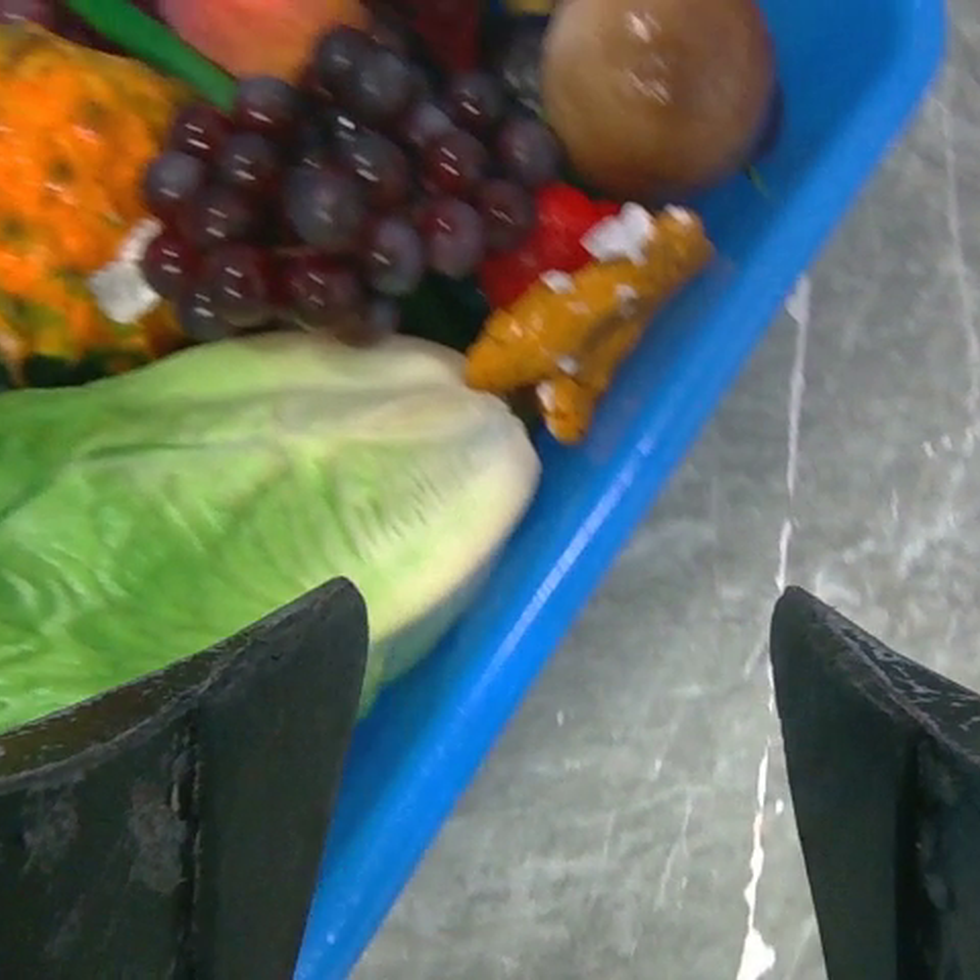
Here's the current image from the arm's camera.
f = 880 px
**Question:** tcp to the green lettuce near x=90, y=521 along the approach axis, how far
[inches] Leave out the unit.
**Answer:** 1.2

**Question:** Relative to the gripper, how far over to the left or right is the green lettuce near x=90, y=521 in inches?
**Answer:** 4.0 to the left

